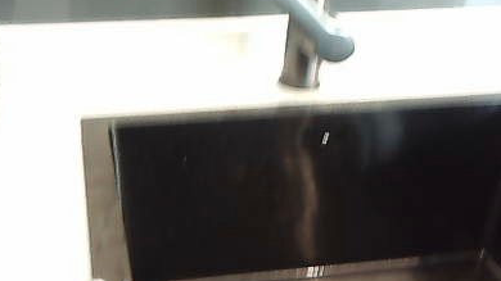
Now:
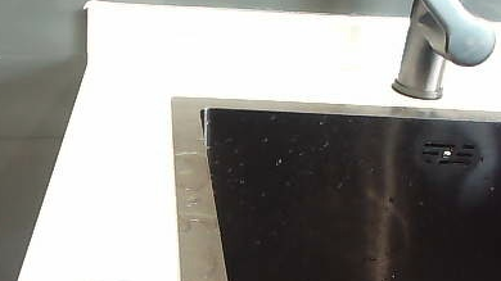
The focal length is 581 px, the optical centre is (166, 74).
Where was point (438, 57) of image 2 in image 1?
[313, 54]
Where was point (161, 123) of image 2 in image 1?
[72, 147]
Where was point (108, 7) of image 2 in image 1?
[14, 29]
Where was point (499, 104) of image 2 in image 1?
[367, 90]
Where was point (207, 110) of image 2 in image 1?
[114, 129]
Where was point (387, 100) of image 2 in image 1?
[273, 100]
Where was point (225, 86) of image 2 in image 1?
[131, 98]
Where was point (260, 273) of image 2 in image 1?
[176, 262]
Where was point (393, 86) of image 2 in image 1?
[278, 83]
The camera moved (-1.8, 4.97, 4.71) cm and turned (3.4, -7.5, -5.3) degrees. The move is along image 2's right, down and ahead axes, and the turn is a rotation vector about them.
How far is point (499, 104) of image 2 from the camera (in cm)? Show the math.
In image 1: (367, 90)
Lens distortion: small
Corrected for the turn = (367, 90) rotated by (-3.4, 7.5, 5.3) degrees = (454, 150)
Disparity in y = 150 − 104 = 46 px
Pixels from centre = 150 − 74 = 76 px
Depth = (focal length × move down − pixels from centre × move ahead) ÷ disparity = (581 × 4.97 − 76 × 4.71) ÷ 46 = (2887.57 − 357.96) ÷ 46 = 2529.61 ÷ 46 = 55.0 cm
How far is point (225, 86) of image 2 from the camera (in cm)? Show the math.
In image 1: (131, 98)
Lens distortion: small
Corrected for the turn = (131, 98) rotated by (-3.4, 7.5, 5.3) degrees = (203, 133)
Disparity in y = 133 − 86 = 47 px
Pixels from centre = 133 − 74 = 59 px
Depth = (focal length × move down − pixels from centre × move ahead) ÷ disparity = (581 × 4.97 − 59 × 4.71) ÷ 47 = (2887.57 − 277.89) ÷ 47 = 2609.68 ÷ 47 = 55.5 cm
